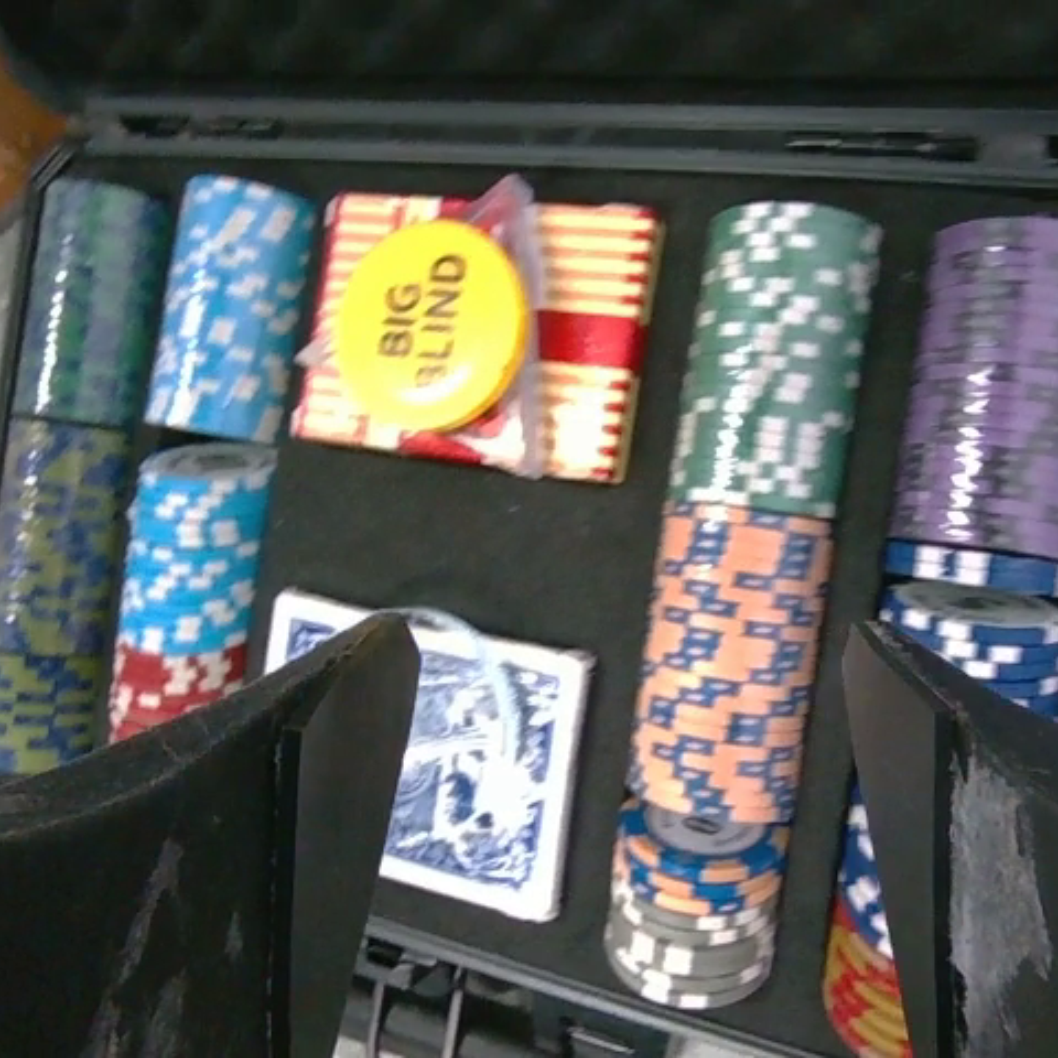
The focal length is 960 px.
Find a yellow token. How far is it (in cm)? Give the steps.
Position in the image: (430, 309)
Opposite edges: (399, 423), (465, 226)
Span in pixels = √((465 - 399)² + (423 - 226)²) = 208 px
Actual span ≈ 4.8 cm
Depth = focal length × actual span / span in pixels = 960 × 4.8 / 208 = 22.2 cm
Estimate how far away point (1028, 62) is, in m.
0.211
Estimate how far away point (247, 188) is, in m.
0.253
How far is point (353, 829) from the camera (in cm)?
12.1
